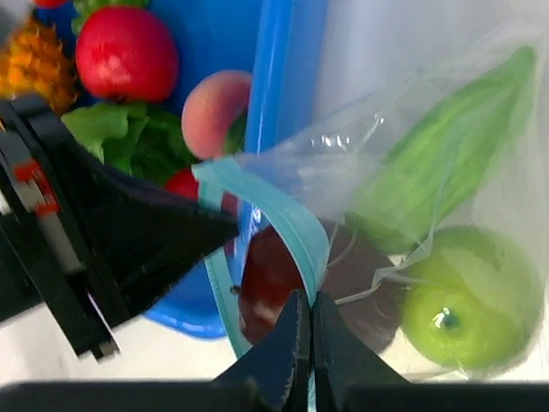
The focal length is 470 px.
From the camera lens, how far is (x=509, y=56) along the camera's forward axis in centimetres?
29.3

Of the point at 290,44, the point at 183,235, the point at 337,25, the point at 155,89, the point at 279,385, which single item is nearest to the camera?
the point at 279,385

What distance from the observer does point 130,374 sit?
526 millimetres

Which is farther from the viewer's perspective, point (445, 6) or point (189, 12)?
point (189, 12)

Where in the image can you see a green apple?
(472, 296)

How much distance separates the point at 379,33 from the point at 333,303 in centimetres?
27.8

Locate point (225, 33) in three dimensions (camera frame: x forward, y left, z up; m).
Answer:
(0.408, 0.041, 0.145)

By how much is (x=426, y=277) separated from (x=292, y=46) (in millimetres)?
152

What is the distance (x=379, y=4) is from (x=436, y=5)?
4.2 centimetres

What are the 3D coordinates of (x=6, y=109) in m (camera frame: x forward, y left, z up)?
(0.182, 0.098, 0.035)

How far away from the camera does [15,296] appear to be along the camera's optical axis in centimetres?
18.6

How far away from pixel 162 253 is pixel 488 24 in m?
0.26

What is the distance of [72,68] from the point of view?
458 millimetres

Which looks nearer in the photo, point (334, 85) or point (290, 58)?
point (290, 58)

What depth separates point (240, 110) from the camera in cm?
34.3

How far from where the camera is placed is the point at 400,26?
341 mm

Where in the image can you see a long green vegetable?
[454, 154]

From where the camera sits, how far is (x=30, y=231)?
0.17 meters

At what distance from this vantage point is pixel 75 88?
0.46 meters
